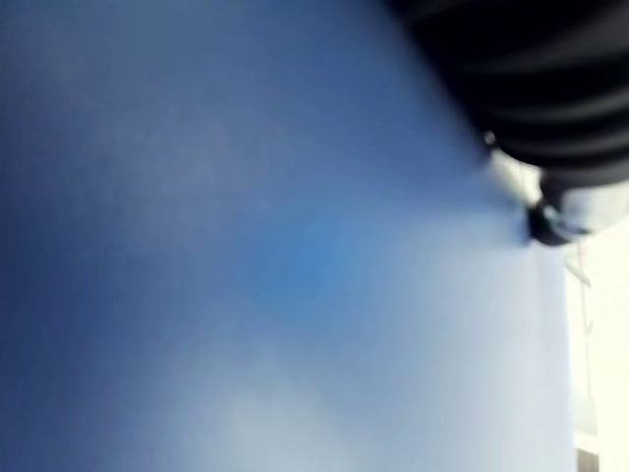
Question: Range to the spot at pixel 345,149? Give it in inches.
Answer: approx. 3.8 inches

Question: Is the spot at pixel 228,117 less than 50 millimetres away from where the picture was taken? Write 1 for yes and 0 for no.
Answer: 0

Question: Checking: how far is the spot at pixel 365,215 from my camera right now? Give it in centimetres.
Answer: approx. 10.4 centimetres

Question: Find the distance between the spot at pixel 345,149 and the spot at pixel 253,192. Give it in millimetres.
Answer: approx. 38 millimetres

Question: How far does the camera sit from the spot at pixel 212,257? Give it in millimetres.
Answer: approx. 90 millimetres

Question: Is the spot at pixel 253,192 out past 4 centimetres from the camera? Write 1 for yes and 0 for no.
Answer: 1

